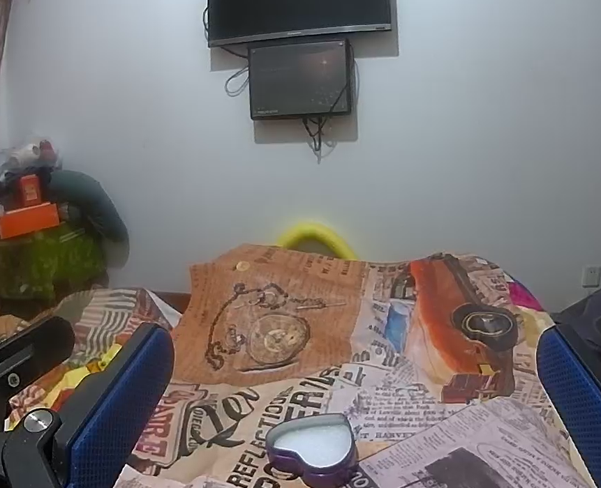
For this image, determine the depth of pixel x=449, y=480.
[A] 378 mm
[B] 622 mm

[A] 378 mm

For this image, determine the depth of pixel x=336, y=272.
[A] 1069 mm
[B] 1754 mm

[A] 1069 mm

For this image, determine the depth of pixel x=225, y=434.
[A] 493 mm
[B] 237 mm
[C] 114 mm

[A] 493 mm

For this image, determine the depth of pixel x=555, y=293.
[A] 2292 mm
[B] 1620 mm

[B] 1620 mm

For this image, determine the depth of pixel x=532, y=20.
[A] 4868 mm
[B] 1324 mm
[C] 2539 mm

[B] 1324 mm

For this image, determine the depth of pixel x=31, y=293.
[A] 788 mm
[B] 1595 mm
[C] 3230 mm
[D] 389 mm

[B] 1595 mm

